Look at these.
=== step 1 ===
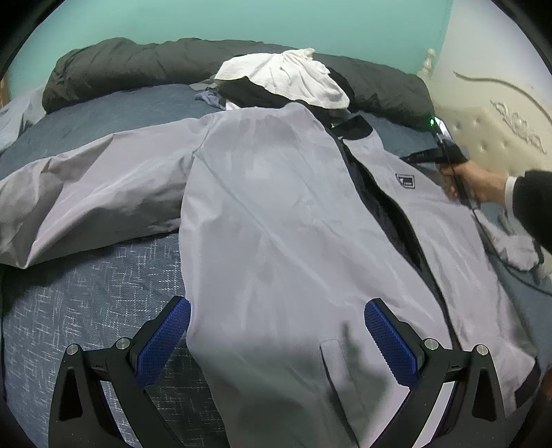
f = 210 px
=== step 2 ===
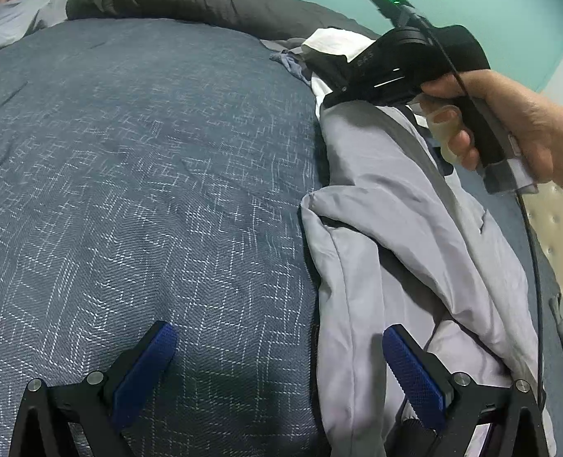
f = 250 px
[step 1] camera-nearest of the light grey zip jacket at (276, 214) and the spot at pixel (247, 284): The spot at pixel (247, 284).
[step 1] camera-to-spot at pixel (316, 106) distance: 0.43m.
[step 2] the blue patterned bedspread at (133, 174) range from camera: 0.14m.
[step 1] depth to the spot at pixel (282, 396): 0.09m.
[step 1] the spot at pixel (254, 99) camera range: 0.39m.
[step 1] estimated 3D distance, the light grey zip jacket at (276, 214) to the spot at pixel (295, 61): 0.48m.
